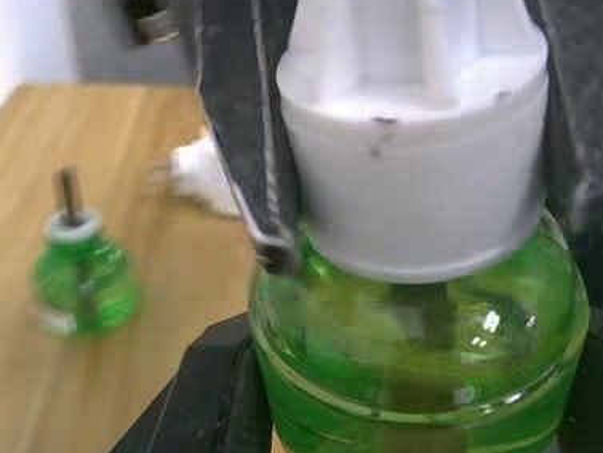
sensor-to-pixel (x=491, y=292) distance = 6.4 cm
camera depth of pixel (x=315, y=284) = 6.8 cm
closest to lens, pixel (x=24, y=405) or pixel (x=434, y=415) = pixel (x=434, y=415)
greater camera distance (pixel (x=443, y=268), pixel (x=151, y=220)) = pixel (x=151, y=220)
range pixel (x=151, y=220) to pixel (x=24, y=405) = 14.1 cm
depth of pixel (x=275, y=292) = 7.3 cm
